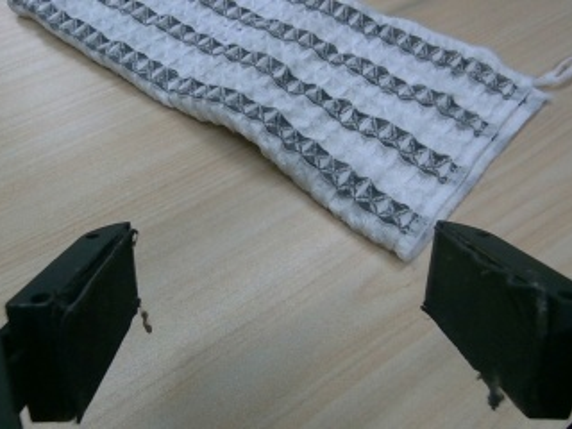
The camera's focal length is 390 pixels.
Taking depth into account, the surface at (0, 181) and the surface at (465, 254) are 17.6 centimeters apart.
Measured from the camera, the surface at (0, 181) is 15.6 centimeters away.
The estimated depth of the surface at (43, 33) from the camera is 21.9 centimeters.
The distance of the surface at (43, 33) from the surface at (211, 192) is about 15.8 centimeters.
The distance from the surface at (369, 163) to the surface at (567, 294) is 12.7 centimeters.
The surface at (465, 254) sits 8.3 centimeters from the camera.
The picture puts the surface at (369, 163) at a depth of 18.8 centimeters.
